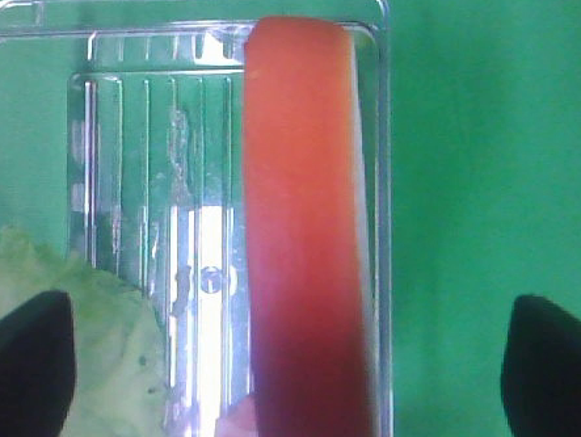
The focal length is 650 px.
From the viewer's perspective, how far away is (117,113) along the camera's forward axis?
25.7 cm

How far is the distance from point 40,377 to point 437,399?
0.562 feet

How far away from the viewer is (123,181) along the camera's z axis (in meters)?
0.26

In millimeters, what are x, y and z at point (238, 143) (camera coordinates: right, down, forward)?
(-20, -29, 251)

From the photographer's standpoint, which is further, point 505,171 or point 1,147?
point 1,147

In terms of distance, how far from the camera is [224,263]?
0.831ft

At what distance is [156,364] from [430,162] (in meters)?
0.13

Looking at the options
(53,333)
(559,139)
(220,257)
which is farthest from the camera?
(220,257)

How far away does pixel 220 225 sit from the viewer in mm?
253

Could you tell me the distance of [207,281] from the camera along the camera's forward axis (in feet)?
0.83

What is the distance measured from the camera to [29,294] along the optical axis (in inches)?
8.61

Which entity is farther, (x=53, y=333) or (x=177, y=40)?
(x=177, y=40)

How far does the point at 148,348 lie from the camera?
0.25 m

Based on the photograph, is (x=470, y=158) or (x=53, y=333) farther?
(x=470, y=158)

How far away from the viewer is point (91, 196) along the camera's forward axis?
260mm

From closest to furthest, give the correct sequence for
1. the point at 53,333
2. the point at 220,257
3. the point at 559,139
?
the point at 53,333 < the point at 559,139 < the point at 220,257

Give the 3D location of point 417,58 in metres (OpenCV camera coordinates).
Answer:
(0.047, -0.059, 0.237)

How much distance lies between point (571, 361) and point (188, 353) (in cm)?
17.7

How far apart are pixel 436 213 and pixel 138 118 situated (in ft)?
0.39

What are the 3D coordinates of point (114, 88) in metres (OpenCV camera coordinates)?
(-0.069, -0.051, 0.257)

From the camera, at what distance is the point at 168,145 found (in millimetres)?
255

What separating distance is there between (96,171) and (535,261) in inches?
6.65
